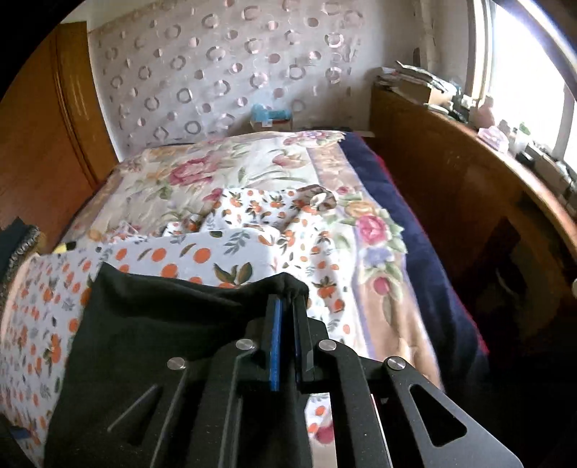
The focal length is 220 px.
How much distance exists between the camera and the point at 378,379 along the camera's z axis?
2.54 inches

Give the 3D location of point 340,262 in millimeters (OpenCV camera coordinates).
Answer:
(124, 35, 517)

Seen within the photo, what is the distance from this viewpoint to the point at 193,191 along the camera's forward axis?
30.60 inches

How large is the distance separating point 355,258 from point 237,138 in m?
0.941

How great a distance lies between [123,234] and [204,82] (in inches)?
54.98

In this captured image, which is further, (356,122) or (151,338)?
(356,122)

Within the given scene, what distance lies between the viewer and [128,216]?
708mm

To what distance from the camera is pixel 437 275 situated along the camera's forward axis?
48.6cm

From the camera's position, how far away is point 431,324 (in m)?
0.406

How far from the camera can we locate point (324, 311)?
400mm

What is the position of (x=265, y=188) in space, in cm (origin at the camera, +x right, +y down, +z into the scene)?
(-7.9, -20.7, 75.9)

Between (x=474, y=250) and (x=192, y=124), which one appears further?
(x=192, y=124)

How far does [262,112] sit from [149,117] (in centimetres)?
99.5

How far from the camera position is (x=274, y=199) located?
27.35 inches

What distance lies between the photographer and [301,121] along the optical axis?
1.613 meters

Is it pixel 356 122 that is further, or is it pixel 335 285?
pixel 356 122

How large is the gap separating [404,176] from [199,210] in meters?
1.268
